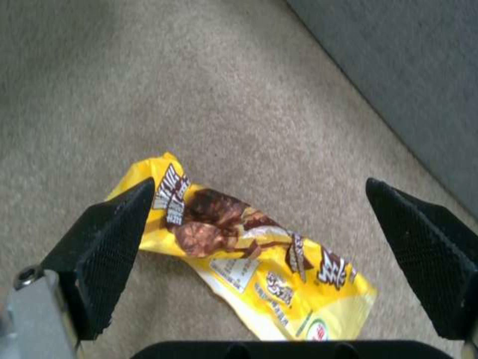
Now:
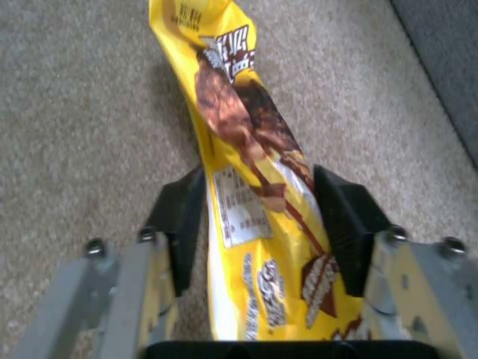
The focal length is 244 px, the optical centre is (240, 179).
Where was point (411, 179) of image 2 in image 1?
[361, 173]
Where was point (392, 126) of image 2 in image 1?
[340, 140]
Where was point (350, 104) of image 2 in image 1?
[308, 139]
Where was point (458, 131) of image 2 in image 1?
[386, 122]
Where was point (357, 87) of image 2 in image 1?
[310, 123]
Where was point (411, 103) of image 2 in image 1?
[350, 117]
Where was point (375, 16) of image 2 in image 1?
[311, 63]
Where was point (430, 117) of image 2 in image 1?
[365, 120]
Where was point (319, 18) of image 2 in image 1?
[273, 85]
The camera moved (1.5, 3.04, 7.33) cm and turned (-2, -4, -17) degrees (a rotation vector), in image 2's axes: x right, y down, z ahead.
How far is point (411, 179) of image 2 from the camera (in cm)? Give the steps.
In image 1: (361, 173)
Lens distortion: small
Without the rotation = (361, 173) rotated by (2, 4, 17) degrees = (380, 204)
Parallax in x = 380 - 411 = -31 px
Pixels from centre = 380 - 240 = 140 px
Depth = (focal length * move right - pixels from centre * move ahead) / parallax = (244 * 1.5 - 140 * 7.33) / (-31) = (366 - 1026.2) / (-31) = -660.2 / (-31) = 21.3 cm
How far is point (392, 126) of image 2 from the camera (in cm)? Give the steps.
In image 1: (340, 140)
Lens distortion: small, but non-square pixels can throw off triangulation
Depth by eye ~ 21.5 cm
